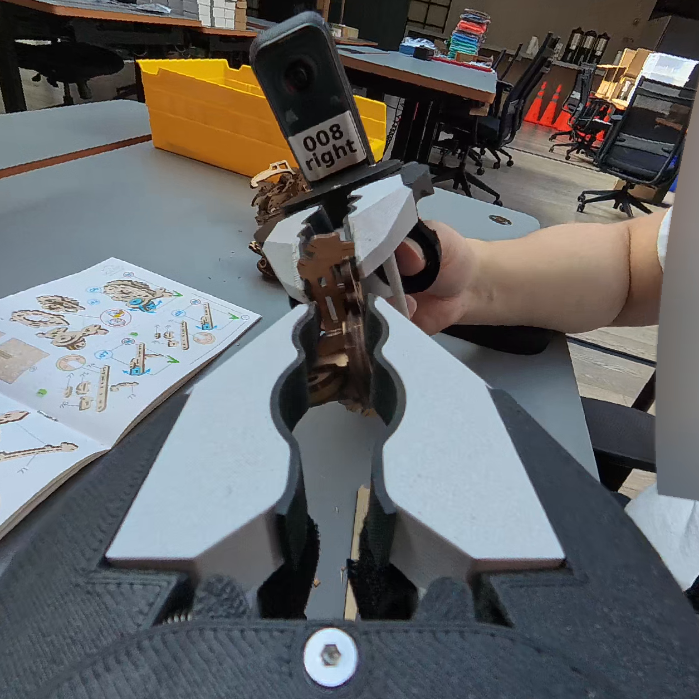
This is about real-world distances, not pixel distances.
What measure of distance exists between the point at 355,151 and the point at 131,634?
0.861ft

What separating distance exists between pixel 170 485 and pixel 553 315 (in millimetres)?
365

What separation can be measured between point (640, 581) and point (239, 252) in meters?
0.412

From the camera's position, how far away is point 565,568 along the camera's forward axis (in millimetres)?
64

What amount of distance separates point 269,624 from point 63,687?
0.073 feet

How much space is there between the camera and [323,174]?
27.4 cm

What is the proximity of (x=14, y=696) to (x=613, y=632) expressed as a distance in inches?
2.79

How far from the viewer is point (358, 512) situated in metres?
0.227

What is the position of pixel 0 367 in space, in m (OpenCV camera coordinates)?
(-0.195, 0.009, 0.248)

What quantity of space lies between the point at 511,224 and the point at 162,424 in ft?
2.193

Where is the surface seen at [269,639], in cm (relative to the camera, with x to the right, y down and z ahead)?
(-0.9, 3.3, 5.2)

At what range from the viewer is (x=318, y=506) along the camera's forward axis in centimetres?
22.8

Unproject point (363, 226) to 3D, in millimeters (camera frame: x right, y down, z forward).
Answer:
(5, -44, 157)

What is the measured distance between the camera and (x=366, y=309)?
0.418 feet

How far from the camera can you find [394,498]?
7.3 centimetres

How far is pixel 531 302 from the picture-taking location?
1.186 feet

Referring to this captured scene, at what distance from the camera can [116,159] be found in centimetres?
55.7

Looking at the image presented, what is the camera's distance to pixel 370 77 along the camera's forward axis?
5.591ft
